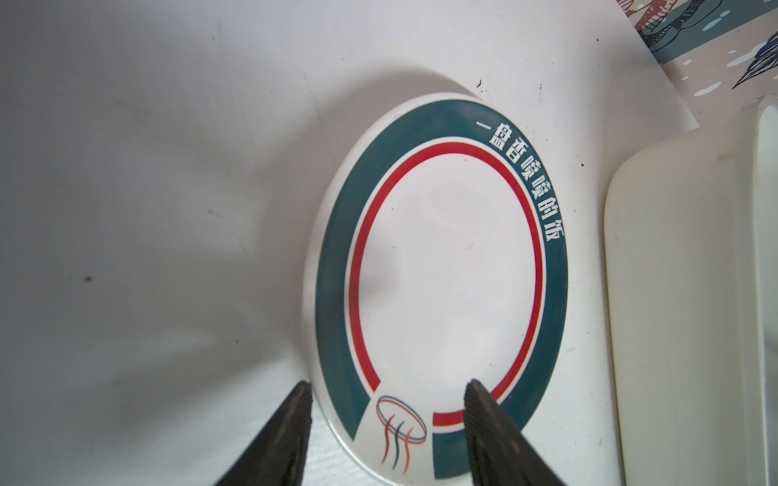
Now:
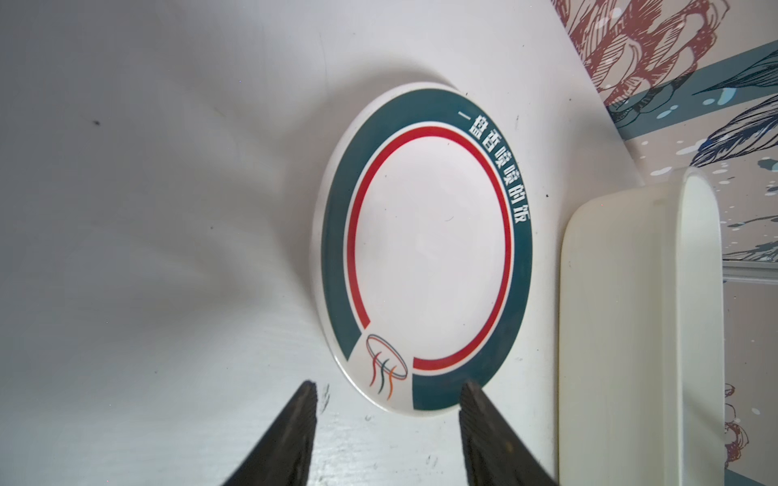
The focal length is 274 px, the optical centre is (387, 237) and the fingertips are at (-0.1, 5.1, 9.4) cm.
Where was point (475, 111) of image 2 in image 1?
[495, 119]
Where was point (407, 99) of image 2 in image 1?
[412, 117]
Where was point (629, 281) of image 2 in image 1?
[692, 252]
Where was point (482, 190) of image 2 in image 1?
[507, 207]
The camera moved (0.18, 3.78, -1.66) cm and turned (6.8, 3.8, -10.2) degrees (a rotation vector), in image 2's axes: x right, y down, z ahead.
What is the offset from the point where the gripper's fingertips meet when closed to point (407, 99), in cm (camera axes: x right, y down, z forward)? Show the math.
Match in image 1: (412, 117)
Lens distortion: small
With the camera's turn undone = (412, 117) rotated by (-6.8, -3.8, 10.2) degrees = (410, 159)
Disparity in y = 159 - 99 = 60 px
Pixels from centre = 159 - 237 = -78 px
Depth = (focal length * move down - pixels from centre * move ahead) / disparity = (274 * 3.78 - (-78) * (-1.66)) / 60 = (1035.72 - 129.48) / 60 = 906.24 / 60 = 15.1 cm
Right of the camera ≈ 1.1 cm
Down from the camera ≈ -7.2 cm
From the fingertips = (right, down, depth) - fingertips = (1.1, -7.2, 15.1) - (-0.1, 5.1, 9.4) = (1.2, -12.3, 5.7) cm
If I closed now, would that point be between the fingertips? no
